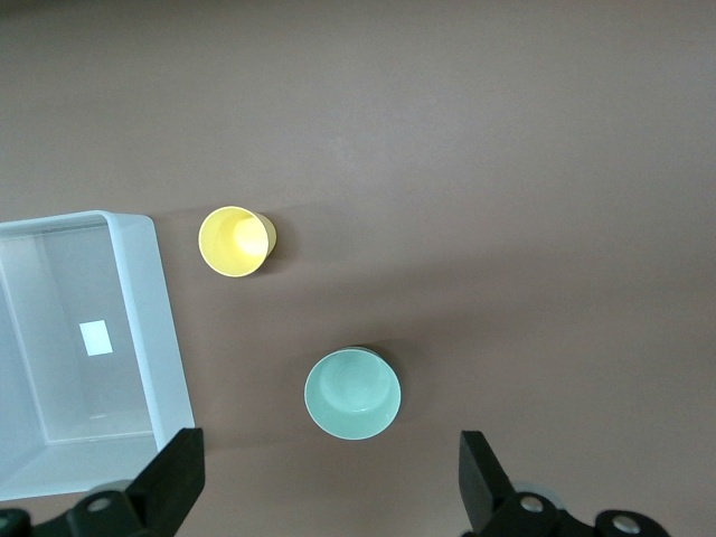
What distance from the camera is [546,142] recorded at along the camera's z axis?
514 mm

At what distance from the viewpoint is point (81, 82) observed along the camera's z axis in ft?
1.71

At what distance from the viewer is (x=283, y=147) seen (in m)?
0.53

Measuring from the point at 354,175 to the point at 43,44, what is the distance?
0.40 meters

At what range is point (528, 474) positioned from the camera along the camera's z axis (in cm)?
59.1

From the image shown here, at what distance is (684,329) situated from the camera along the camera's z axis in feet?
1.79

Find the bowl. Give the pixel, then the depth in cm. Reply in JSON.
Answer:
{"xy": [354, 393], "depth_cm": 58.1}

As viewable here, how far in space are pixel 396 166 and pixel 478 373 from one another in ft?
0.94

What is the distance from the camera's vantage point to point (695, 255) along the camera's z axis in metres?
0.53

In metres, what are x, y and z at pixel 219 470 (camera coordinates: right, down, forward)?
(-0.200, 0.278, 0.609)

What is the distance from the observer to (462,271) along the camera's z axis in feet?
1.79

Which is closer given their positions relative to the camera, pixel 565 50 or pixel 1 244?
pixel 565 50

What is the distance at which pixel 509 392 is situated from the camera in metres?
0.57

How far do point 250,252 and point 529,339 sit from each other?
375 millimetres

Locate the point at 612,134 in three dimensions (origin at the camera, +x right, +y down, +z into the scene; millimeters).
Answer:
(297, -164, 509)

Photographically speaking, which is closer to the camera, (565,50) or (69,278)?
(565,50)

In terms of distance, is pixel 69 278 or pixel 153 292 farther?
pixel 69 278

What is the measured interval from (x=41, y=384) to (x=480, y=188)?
0.64 meters
